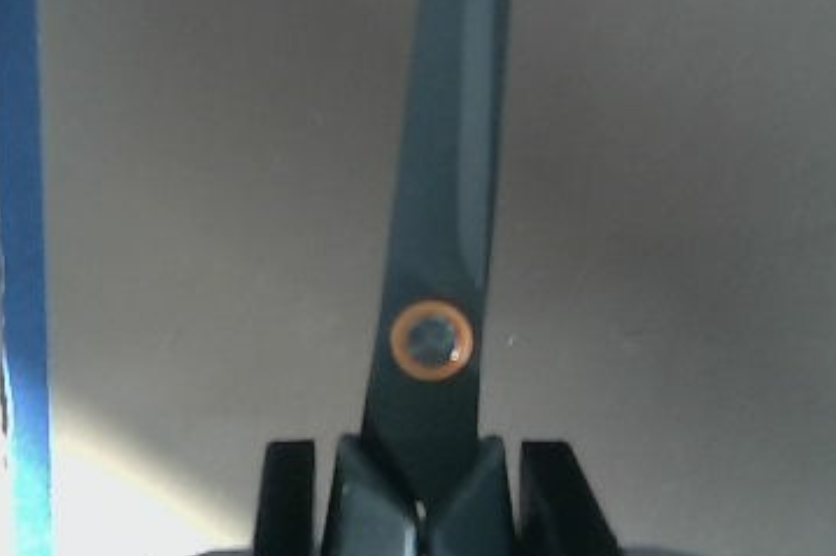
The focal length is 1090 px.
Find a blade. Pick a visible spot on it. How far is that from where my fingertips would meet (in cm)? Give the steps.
Where the fingertips would meet: at (422, 498), depth ≈ 15.9 cm
Blade: at (422, 387), depth ≈ 13.8 cm
Forward = object depth - fingertip depth = 13.8 - 15.9 = -2.1 cm
Right of the fingertips ≈ -0.2 cm
Down from the fingertips ≈ -1.9 cm
Distance = √(forward² + right² + down²) = √((-2.1)² + (-0.2)² + (-1.9)²) = 2.8 cm
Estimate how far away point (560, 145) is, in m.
0.217
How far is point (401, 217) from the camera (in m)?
0.138
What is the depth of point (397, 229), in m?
0.138
